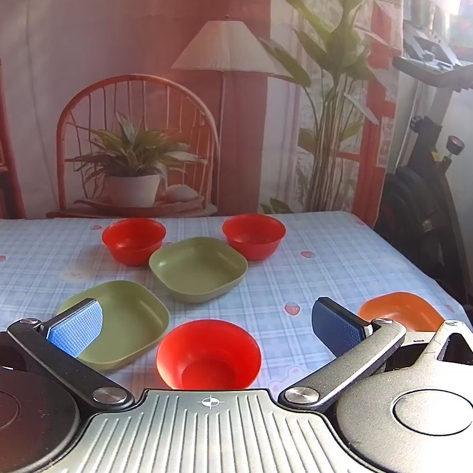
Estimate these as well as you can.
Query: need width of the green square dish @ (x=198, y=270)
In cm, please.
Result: 14.3
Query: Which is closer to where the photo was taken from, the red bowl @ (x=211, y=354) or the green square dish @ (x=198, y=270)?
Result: red bowl
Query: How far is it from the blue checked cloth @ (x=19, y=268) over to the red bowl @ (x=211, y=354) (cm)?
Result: 41.0
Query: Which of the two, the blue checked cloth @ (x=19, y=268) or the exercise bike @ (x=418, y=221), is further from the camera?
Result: exercise bike
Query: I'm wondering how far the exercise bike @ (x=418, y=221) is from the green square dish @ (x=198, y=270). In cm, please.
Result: 71.1
